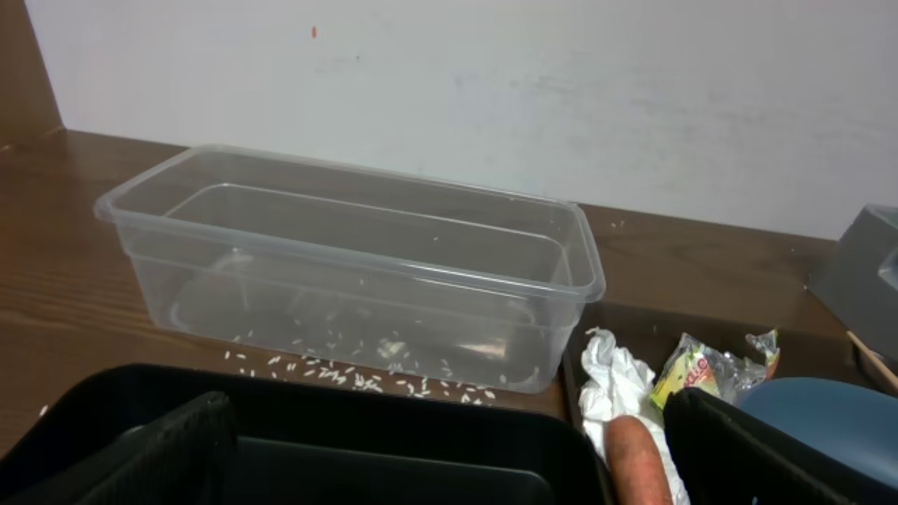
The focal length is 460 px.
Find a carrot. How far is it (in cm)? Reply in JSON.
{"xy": [632, 450], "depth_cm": 25.5}
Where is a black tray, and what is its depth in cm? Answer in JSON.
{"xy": [338, 446], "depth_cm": 26.0}
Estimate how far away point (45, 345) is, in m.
0.30
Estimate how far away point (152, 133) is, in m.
0.61
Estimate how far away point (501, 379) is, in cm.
31.1
